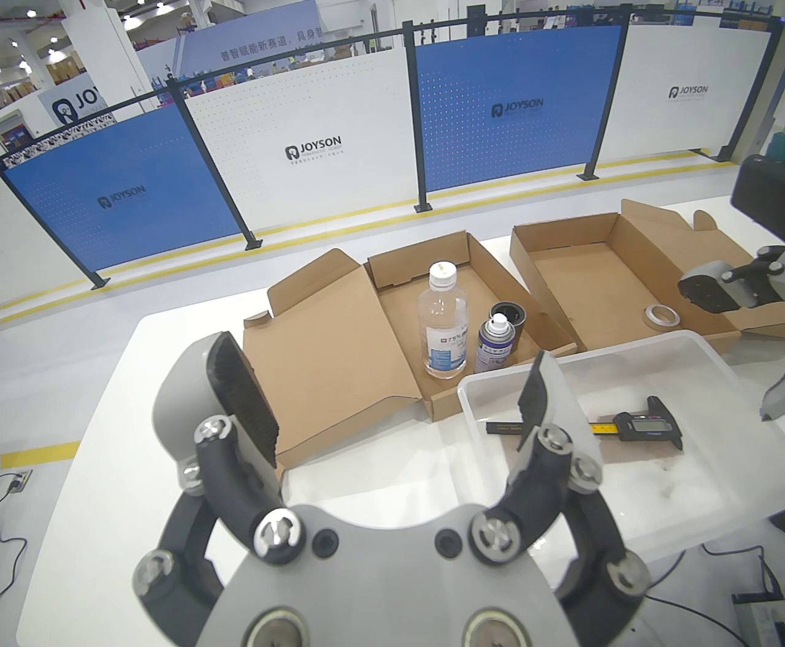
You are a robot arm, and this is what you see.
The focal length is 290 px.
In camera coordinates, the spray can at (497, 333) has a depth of 14.3in.
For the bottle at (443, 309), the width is 2.4in.
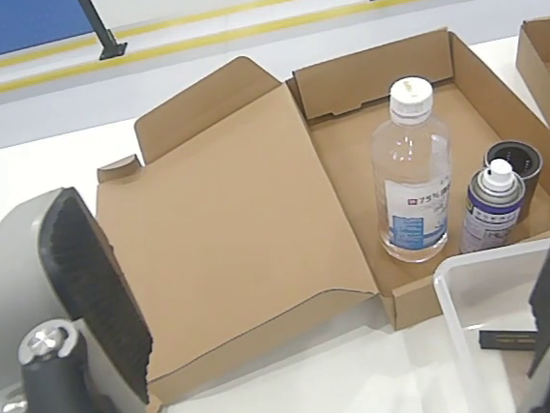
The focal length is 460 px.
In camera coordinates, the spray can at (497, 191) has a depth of 14.3in.
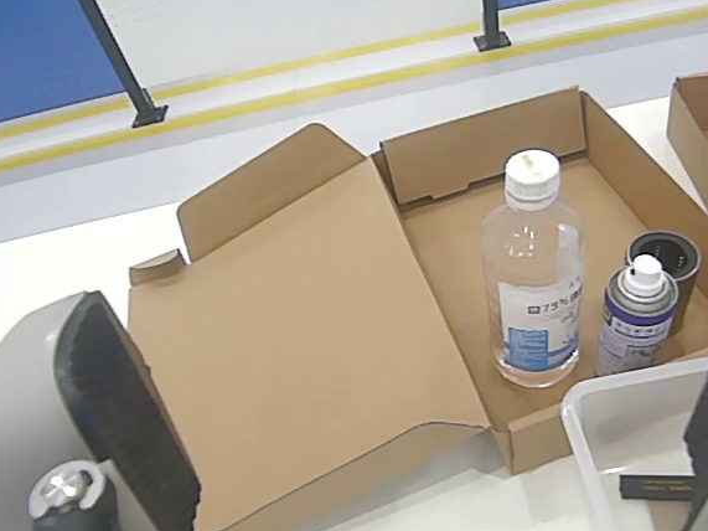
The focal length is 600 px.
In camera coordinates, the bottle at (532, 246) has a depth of 13.8in.
